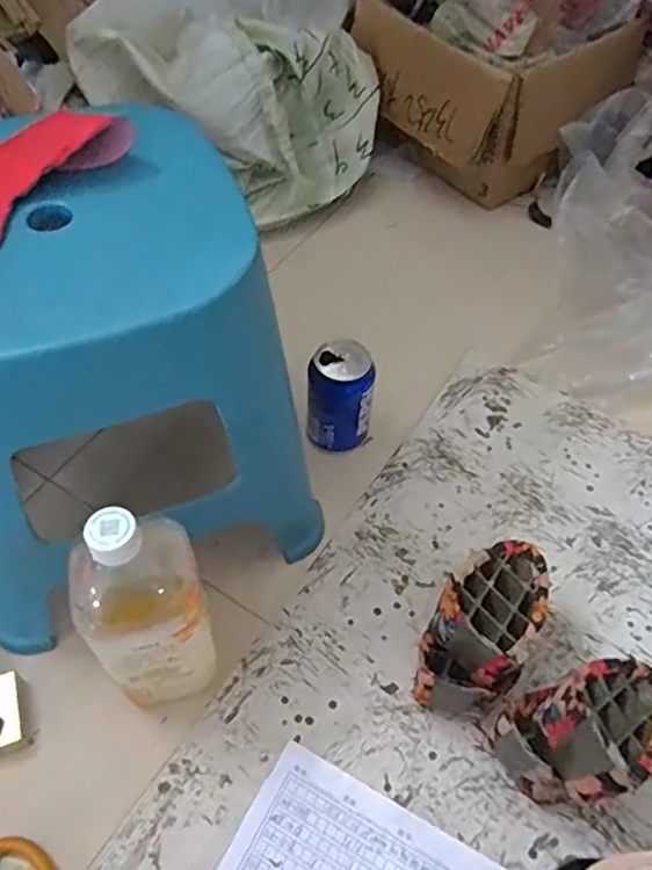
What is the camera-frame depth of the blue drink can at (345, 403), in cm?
67.1
